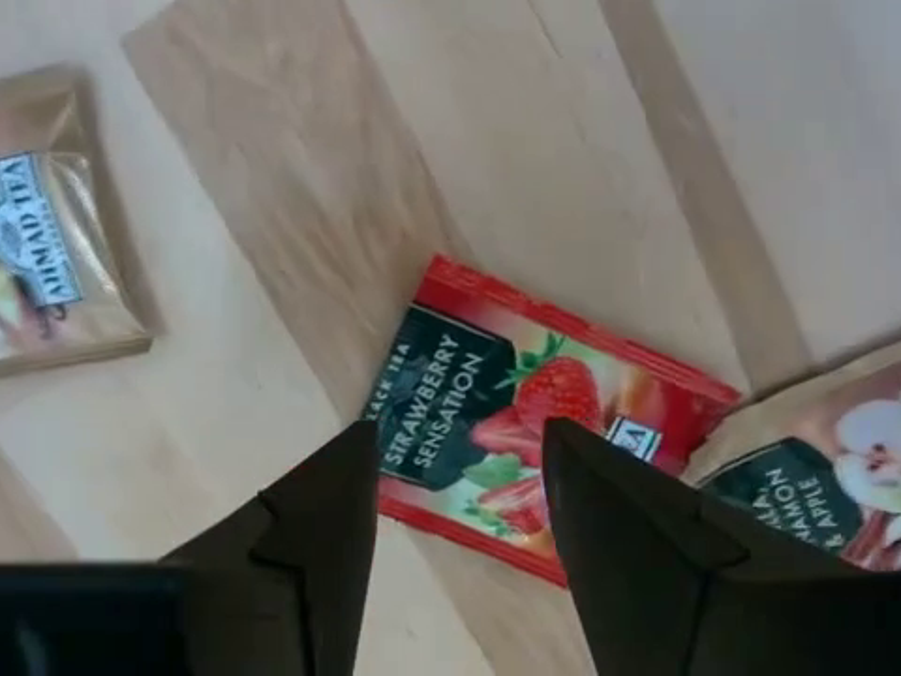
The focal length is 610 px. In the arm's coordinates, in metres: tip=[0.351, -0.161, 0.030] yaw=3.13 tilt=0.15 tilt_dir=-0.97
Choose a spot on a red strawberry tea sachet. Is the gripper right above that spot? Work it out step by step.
Red strawberry tea sachet: at (500, 365)
Where the gripper would land: (465, 388)
Error right in the image: about 0.008 m
Error up in the image: about 0.006 m
Image right, in the arm's axes = (cos(yaw), sin(yaw)) = (cos(3.13), sin(3.13)) = (-1.000, 0.012)
Image up, in the arm's axes = (-sin(yaw), cos(yaw)) = (-0.012, -1.000)
Move = error right * image right + error up * image up = 0.008 * (-1.000, 0.012) + 0.006 * (-0.012, -1.000) = (-0.008, -0.006) m
Goal = tip + move = (0.351, -0.161) + (-0.008, -0.006) = (0.343, -0.167) m
Distance to move = sqrt((-0.008)^2 + (-0.006)^2) = 0.010 m
Lined up (within 0.02 m)? 0.010 < 0.02, so yes
